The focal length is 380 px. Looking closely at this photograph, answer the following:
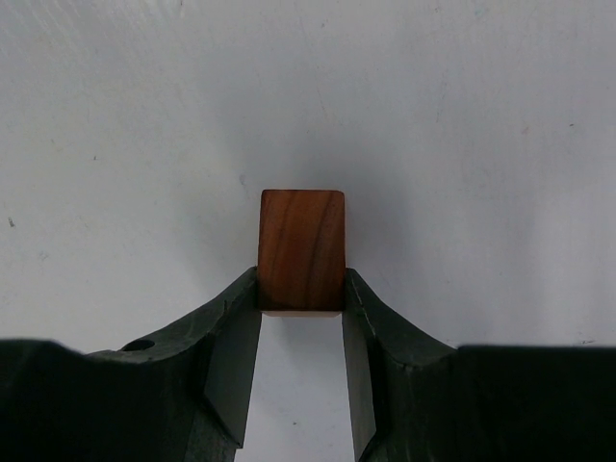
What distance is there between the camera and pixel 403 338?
8.0cm

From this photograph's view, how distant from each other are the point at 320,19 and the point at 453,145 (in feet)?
0.19

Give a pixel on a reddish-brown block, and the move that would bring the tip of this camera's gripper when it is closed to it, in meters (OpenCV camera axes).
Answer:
[301, 251], offset (0.000, -0.010, -0.016)

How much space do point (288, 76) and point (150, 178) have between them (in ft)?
0.20

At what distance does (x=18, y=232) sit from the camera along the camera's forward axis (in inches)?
5.62

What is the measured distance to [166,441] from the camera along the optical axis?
0.209ft

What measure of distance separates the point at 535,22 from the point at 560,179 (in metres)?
0.06

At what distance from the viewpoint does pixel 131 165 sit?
129 millimetres

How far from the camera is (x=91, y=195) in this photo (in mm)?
135

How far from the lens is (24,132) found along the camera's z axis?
0.12 metres

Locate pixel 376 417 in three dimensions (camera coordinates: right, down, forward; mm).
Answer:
(10, 31, 62)

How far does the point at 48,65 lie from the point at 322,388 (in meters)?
0.17

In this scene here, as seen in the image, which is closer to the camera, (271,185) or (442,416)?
(442,416)

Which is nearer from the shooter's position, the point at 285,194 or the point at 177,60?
the point at 177,60

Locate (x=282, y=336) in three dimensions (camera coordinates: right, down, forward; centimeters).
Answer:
(-1.5, 4.9, 17.3)

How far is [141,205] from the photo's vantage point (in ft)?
0.45

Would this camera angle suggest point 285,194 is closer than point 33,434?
No

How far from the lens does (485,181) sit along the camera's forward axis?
0.13 m
